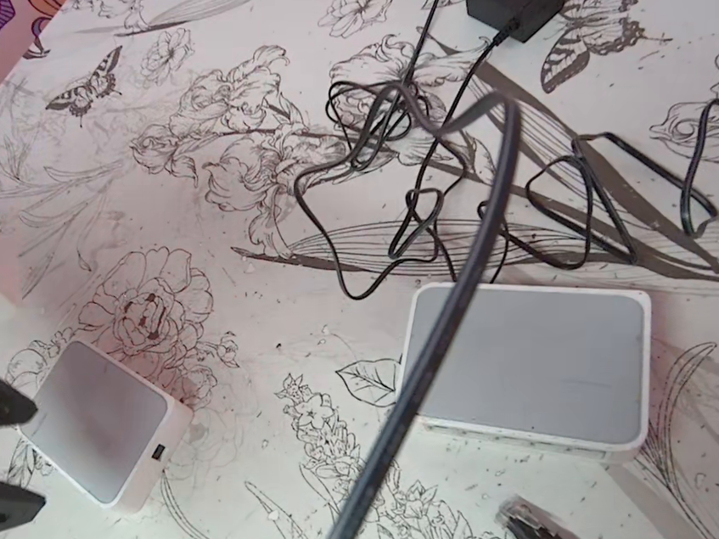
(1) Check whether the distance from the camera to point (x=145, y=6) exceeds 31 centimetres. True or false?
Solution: True.
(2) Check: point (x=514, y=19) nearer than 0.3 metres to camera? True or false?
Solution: False.
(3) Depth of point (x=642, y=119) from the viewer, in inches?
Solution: 13.6
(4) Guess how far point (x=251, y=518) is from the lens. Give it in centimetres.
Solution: 28.9
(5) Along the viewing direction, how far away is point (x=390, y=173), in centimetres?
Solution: 37.4
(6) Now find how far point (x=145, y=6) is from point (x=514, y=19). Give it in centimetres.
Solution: 35.7
